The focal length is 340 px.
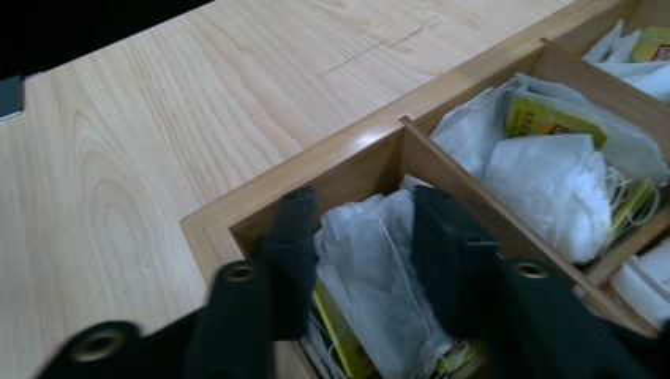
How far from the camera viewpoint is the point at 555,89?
12.4 centimetres

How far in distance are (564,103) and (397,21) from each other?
18.8 centimetres

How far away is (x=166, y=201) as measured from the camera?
19.8 centimetres

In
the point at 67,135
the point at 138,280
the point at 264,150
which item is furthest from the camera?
the point at 67,135

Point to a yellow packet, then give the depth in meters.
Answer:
(340, 338), 0.098 meters

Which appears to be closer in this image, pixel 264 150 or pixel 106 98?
pixel 264 150

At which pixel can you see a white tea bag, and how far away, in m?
(380, 261), 0.102 m

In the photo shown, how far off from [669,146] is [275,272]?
12.9 cm

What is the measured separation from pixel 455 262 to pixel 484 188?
0.135 ft

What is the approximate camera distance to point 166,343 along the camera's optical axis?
0.189 ft

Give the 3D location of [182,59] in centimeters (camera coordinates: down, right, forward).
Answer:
(-10.3, -12.0, 27.1)

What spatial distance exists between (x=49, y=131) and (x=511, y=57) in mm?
289

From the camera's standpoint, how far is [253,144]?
8.51 inches

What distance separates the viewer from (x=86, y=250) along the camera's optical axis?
0.609 ft

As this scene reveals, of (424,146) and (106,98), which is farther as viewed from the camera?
(106,98)

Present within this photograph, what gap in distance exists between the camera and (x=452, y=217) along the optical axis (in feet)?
0.25

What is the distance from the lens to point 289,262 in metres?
0.07

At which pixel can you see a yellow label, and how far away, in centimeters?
[553, 119], 12.2 centimeters

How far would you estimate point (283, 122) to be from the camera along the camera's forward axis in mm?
224

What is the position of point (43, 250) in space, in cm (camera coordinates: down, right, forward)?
(3.4, -16.0, 18.8)
